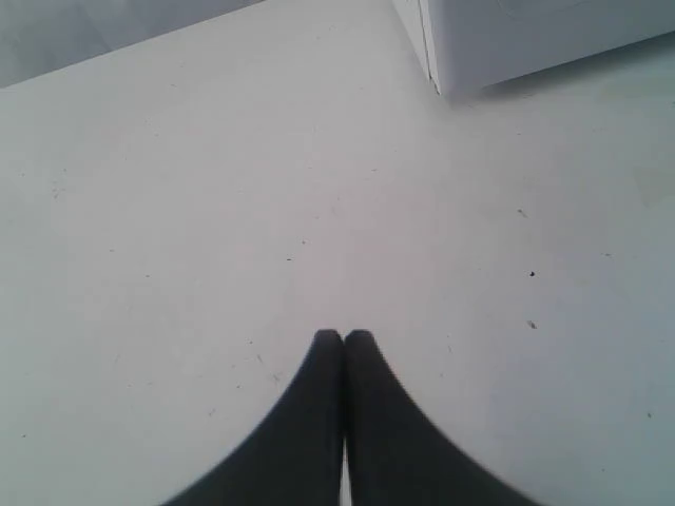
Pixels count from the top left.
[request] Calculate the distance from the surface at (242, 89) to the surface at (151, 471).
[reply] Going straight from the surface at (242, 89) to the surface at (151, 471) covers 38.5 centimetres.
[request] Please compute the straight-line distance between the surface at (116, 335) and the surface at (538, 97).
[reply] The real-world distance between the surface at (116, 335) and the surface at (538, 97) is approximately 35.4 centimetres.
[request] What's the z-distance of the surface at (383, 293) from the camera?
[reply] The scene depth at the surface at (383, 293) is 31.0 centimetres.
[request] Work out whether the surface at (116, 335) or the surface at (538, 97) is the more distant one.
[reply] Between the surface at (116, 335) and the surface at (538, 97), the greater distance from the camera belongs to the surface at (538, 97).
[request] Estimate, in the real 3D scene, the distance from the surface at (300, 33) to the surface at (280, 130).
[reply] The distance of the surface at (300, 33) from the surface at (280, 130) is about 17.9 centimetres.
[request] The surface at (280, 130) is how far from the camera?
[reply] The surface at (280, 130) appears at a camera distance of 47.0 centimetres.
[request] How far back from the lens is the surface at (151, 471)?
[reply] The surface at (151, 471) is at a depth of 26.0 centimetres.
